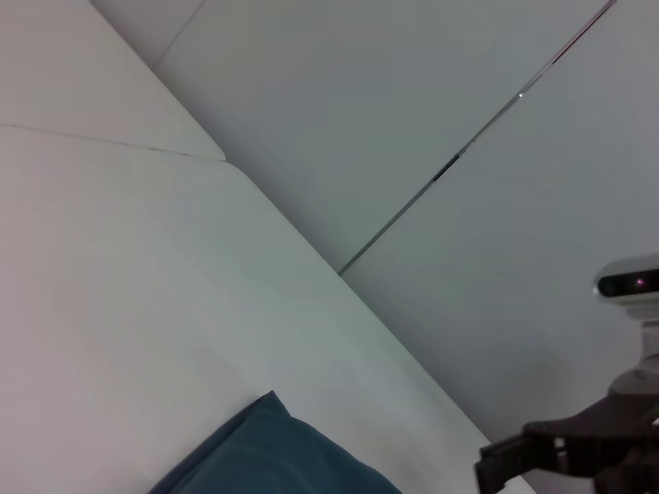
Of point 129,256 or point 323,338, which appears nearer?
point 129,256

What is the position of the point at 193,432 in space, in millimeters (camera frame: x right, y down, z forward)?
(-75, 105, 365)

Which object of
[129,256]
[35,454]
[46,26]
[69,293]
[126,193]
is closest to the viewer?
[35,454]

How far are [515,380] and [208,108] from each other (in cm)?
53.5

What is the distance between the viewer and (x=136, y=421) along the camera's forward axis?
0.34 meters

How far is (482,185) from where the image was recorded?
2.465ft

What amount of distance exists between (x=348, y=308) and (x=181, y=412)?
36.9 centimetres

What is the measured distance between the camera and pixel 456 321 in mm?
775

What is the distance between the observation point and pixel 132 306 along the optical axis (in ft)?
1.36

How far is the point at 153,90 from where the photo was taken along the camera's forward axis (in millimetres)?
804

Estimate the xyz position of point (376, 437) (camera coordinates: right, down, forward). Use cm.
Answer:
(4.5, 15.7, 52.8)

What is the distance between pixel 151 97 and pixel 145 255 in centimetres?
36.4

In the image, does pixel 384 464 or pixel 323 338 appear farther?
pixel 323 338

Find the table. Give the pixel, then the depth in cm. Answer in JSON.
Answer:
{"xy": [125, 279], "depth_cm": 43.3}

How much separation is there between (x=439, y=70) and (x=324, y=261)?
0.884 ft

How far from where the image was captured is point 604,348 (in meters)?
0.72

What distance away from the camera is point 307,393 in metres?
0.50

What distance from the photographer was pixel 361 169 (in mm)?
800
